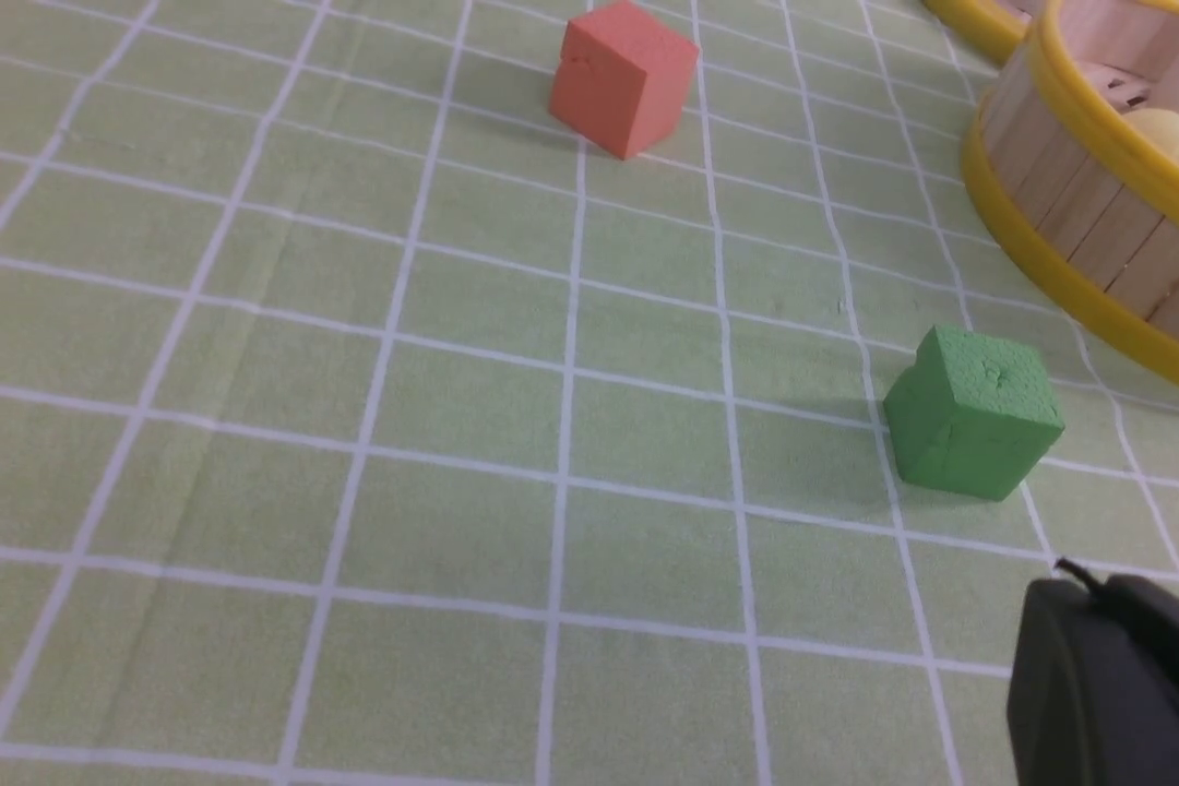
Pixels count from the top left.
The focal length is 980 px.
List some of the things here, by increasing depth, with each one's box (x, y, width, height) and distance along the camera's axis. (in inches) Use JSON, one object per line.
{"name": "green cube", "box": [883, 326, 181, 175], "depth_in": 10.5}
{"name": "red cube", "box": [549, 0, 150, 159], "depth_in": 13.0}

